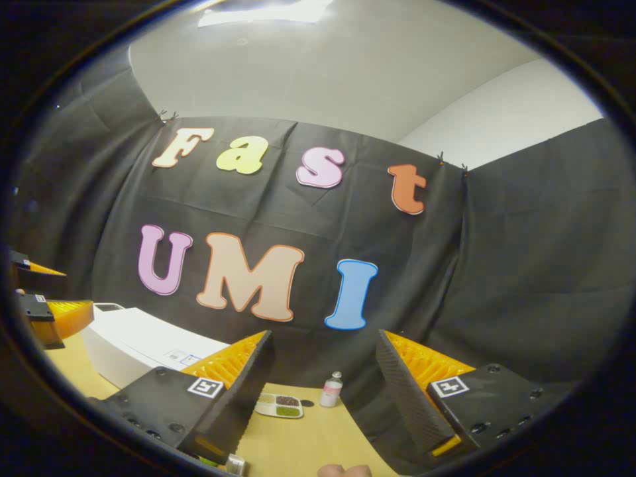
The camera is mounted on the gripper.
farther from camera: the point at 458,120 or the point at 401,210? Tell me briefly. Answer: The point at 458,120, I'd say.
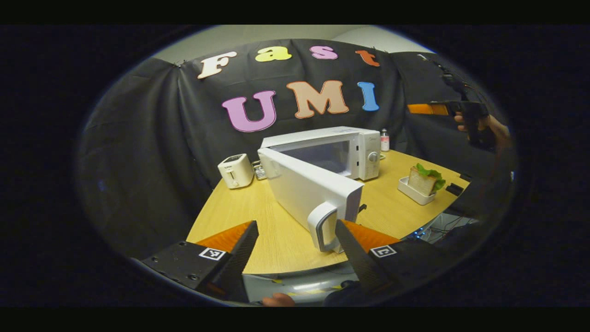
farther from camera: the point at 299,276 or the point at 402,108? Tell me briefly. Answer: The point at 402,108, I'd say.
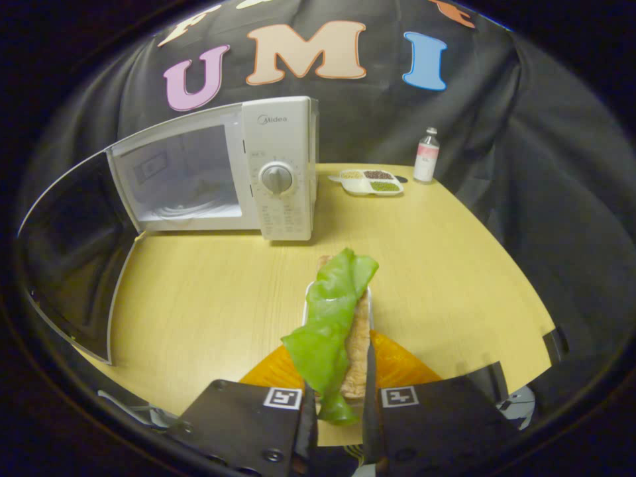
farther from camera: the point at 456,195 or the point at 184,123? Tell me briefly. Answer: The point at 456,195, I'd say.
